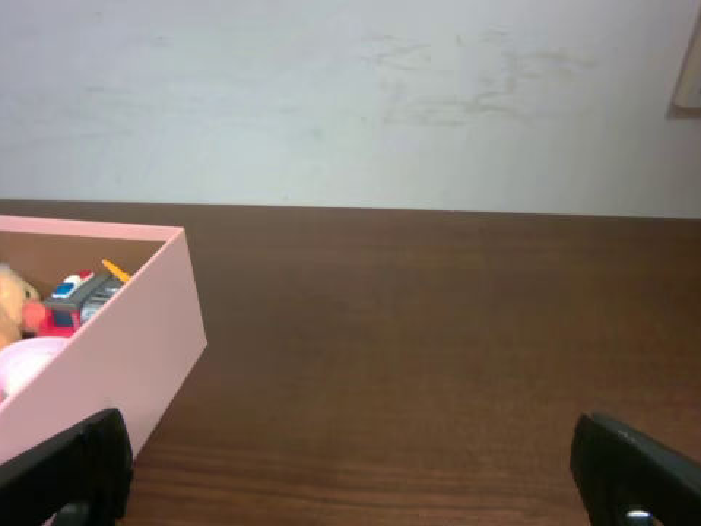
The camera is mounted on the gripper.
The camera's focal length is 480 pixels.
In the actual world, the point at (235, 38) is how far from the point at (484, 360)?
Somewhere around 0.436 m.

How far does the point at (397, 294) sit from the point at (541, 422)?
That's roughly 0.175 m.

Quick one: depth of the point at (541, 422)?
About 0.313 m from the camera.

How far back from the lens is the point at (397, 294)?
That's 0.447 m.

Is the point at (123, 205) less than 1 m away from where the picture was taken?
yes

Give me the depth of the point at (484, 360).
About 0.367 m from the camera.

what is distance of the point at (235, 38) to the camera
Approximately 0.534 m.

Which one is closer up, the point at (9, 230) or the point at (491, 62)?
I'd say the point at (9, 230).

